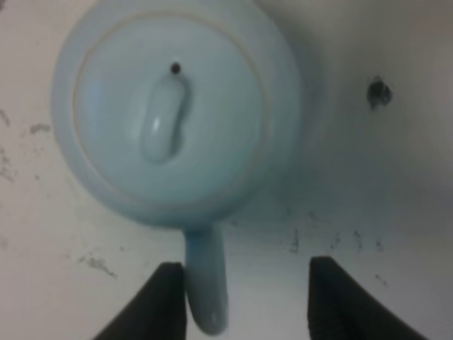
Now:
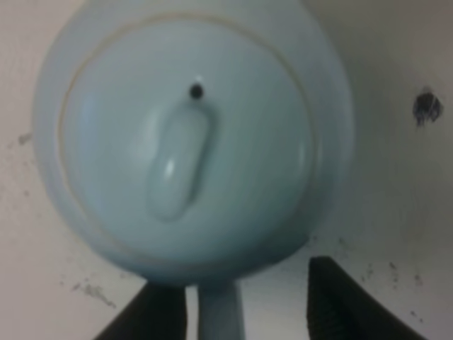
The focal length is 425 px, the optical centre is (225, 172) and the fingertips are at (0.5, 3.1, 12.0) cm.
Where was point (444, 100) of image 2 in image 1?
[393, 87]
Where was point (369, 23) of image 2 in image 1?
[327, 23]
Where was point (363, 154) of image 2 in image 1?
[326, 135]
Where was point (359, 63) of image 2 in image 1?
[320, 57]
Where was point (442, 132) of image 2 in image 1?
[393, 114]
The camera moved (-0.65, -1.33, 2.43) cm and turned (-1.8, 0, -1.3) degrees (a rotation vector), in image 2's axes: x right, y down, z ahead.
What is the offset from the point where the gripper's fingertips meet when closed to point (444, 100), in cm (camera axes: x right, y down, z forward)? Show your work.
In image 1: (393, 87)
Lens distortion: small
Corrected for the turn = (393, 87) rotated by (1.8, 0, 1.3) degrees = (396, 77)
Shift in x = 396 - 444 = -48 px
Pixels from centre = 396 - 225 = 171 px
Depth = (focal length * move right - pixels from centre * move ahead) / shift = (425 * (-0.65) - 171 * 2.43) / (-48) = (-276.25 - 415.53) / (-48) = -691.78 / (-48) = 14.4 cm
Right of the camera = (x - centre x) * depth / focal length = (444 - 225) * 14.4 / 425 = 7.4 cm
Down from the camera = (y - centre y) * depth / focal length = (100 - 172) * 14.4 / 425 = -2.4 cm
From the fingertips = (right, down, depth) - fingertips = (7.4, -2.4, 14.4) - (0.5, 3.1, 12.0) = (6.9, -5.5, 2.4) cm
Between the fingers? no
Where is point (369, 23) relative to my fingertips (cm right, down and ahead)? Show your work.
In image 1: (327, 23)
Lens distortion: small
Corrected for the turn = (327, 23) rotated by (1.8, 0, 1.3) degrees = (332, 10)
Shift in x = 332 - 369 = -37 px
Pixels from centre = 332 - 225 = 107 px
Depth = (focal length * move right - pixels from centre * move ahead) / shift = (425 * (-0.65) - 107 * 2.43) / (-37) = (-276.25 - 260.01) / (-37) = -536.26 / (-37) = 14.5 cm
Right of the camera = (x - centre x) * depth / focal length = (369 - 225) * 14.5 / 425 = 4.9 cm
Down from the camera = (y - centre y) * depth / focal length = (23 - 172) * 14.5 / 425 = -5.1 cm
From the fingertips = (right, down, depth) - fingertips = (4.9, -5.1, 14.5) - (0.5, 3.1, 12.0) = (4.4, -8.2, 2.5) cm
Between the fingers? no
